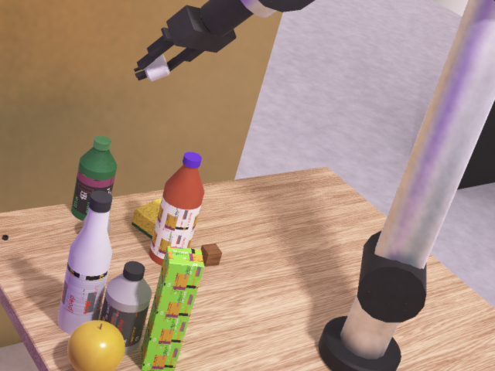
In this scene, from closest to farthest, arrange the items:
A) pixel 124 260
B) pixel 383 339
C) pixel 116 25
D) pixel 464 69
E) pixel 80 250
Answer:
1. pixel 464 69
2. pixel 80 250
3. pixel 383 339
4. pixel 124 260
5. pixel 116 25

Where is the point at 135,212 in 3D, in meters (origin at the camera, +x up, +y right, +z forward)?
(-0.048, -0.203, 1.426)

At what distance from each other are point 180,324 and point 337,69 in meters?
3.40

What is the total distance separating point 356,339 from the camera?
1229 millimetres

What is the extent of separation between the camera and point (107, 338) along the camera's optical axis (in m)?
1.08

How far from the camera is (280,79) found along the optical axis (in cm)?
402.2

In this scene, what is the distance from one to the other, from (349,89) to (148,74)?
3134 millimetres

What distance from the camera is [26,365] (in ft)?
6.49

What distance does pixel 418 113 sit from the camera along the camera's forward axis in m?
4.11

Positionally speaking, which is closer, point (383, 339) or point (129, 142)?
point (383, 339)

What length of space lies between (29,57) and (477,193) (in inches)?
94.53

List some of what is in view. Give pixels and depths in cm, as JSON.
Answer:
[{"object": "bottle", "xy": [93, 175], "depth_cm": 136.6}]

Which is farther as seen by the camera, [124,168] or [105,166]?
[124,168]

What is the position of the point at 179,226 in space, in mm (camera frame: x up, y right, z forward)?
(-70, -114, 1321)

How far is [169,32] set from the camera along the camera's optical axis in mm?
1041

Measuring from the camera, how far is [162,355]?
3.715 ft

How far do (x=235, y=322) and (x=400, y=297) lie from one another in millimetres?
283

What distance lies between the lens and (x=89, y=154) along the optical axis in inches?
53.93
